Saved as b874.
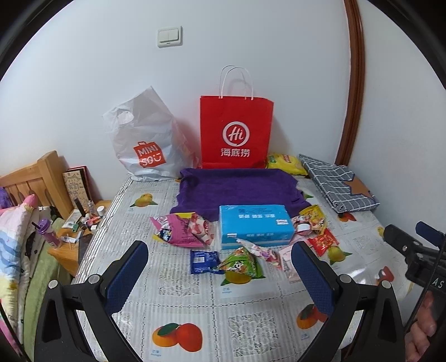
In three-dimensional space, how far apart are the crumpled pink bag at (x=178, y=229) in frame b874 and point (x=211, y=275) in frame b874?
About 4.3 in.

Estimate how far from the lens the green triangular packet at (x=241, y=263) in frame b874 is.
About 11.3 in.

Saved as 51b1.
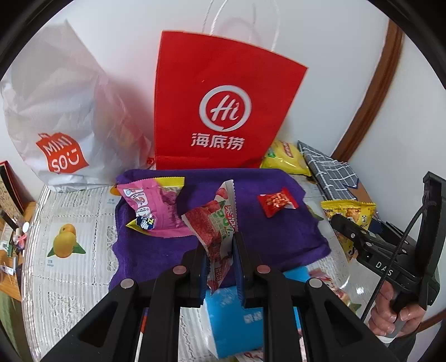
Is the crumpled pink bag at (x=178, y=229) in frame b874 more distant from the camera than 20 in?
No.

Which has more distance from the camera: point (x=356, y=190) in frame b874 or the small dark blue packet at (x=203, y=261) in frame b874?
Point (x=356, y=190) in frame b874.

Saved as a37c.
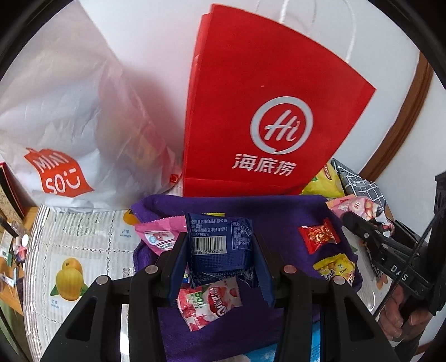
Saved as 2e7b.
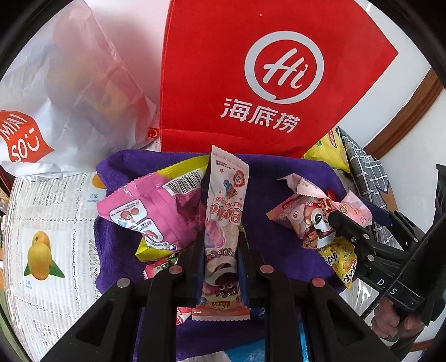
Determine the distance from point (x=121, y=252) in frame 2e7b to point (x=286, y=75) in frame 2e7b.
About 8.9 in.

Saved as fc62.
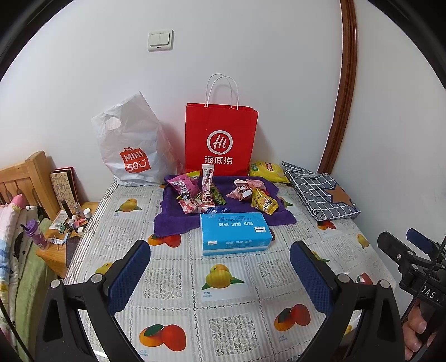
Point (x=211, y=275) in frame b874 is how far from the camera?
About 11.8 in.

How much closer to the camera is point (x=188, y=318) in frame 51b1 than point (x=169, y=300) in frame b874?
2.7 in.

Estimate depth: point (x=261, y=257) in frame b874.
About 11.9 in.

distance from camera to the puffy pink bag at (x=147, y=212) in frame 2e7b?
About 4.7 in.

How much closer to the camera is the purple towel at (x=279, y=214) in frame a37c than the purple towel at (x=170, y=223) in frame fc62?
4.4 in.

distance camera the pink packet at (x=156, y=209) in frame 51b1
About 8.4 in.

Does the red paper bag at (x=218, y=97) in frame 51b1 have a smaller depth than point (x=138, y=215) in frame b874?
Yes.

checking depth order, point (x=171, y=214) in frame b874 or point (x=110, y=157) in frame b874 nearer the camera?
Point (x=171, y=214) in frame b874.

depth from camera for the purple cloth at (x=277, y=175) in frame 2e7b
About 9.7 in.

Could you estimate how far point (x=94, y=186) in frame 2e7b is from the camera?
About 6.9 in.

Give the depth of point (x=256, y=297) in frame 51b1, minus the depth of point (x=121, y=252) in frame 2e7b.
-2.6 in.

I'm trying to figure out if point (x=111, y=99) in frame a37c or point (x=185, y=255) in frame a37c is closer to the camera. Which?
Point (x=185, y=255) in frame a37c.

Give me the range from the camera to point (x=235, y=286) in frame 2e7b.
About 3.8 in.

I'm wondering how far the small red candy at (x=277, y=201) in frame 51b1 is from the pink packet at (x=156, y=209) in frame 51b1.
About 8.9 in.

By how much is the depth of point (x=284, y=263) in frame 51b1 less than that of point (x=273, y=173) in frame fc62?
17.1 in.

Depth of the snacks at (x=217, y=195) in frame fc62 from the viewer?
About 20.2 in.

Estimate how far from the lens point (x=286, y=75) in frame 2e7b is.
About 5.0 in.

